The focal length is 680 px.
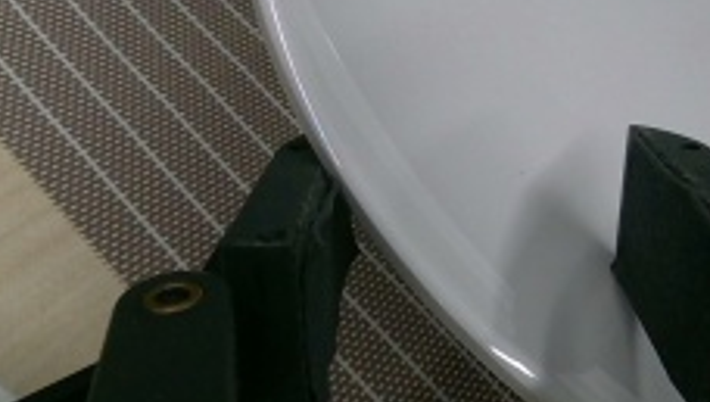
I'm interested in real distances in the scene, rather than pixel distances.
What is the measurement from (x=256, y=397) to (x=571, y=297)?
43mm

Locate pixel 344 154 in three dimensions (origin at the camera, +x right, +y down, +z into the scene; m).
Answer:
(-0.001, -0.006, 0.085)

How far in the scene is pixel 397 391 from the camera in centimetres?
16.8

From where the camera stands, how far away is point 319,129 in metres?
0.085

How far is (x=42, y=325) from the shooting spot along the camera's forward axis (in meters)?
0.154

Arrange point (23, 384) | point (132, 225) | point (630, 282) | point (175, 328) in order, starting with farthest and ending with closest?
point (132, 225)
point (23, 384)
point (630, 282)
point (175, 328)

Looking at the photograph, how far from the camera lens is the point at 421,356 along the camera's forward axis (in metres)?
0.174

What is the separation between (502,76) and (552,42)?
0.060 feet

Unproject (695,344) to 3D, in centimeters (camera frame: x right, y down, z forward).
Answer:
(3.8, 1.6, 7.3)

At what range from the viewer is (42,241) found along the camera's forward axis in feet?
0.535

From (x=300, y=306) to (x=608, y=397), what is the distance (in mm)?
40

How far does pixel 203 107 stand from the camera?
0.193 m

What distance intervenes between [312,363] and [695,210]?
0.046m

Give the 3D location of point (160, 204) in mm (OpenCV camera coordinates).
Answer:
(-48, 0, 175)

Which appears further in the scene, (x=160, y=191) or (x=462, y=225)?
(x=160, y=191)

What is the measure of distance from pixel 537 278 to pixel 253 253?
4.0cm

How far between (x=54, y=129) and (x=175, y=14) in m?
0.052

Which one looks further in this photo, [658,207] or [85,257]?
[85,257]

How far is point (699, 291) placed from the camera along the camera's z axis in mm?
72

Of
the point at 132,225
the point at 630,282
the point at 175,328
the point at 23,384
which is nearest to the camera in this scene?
the point at 175,328

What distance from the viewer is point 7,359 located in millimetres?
149

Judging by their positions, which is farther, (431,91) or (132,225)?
(132,225)

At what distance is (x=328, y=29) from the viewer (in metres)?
0.093
